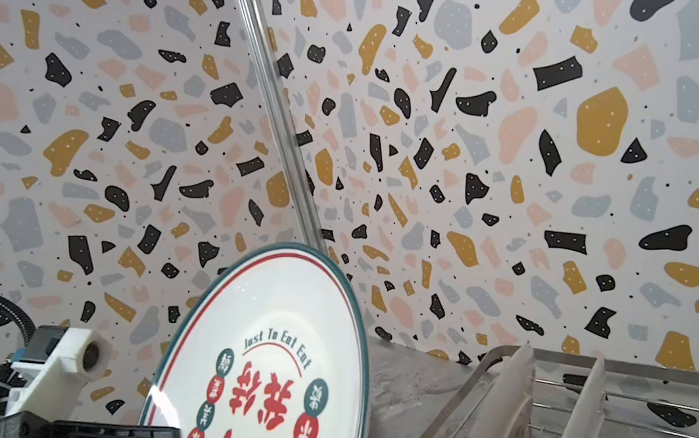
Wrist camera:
Identify whichever of the spot at column 454, row 147 and the spot at column 13, row 423 lies farther from the camera. Use a full sentence.
Answer: Comparing how far the spot at column 454, row 147 and the spot at column 13, row 423 are from the camera, the farther is the spot at column 454, row 147.
Pick the farther one: the spot at column 569, row 180 or the spot at column 517, row 363. Use a full sentence.
Answer: Looking at the spot at column 569, row 180 and the spot at column 517, row 363, the one further back is the spot at column 569, row 180.
Does the camera see the spot at column 184, row 329 from a shorter distance than the spot at column 653, row 327? Reply YES or NO.
Answer: YES
In this picture, how far from the camera is the spot at column 628, row 43? Round it. Use a full sentence.
Answer: The distance between the camera and the spot at column 628, row 43 comes out to 44 cm.
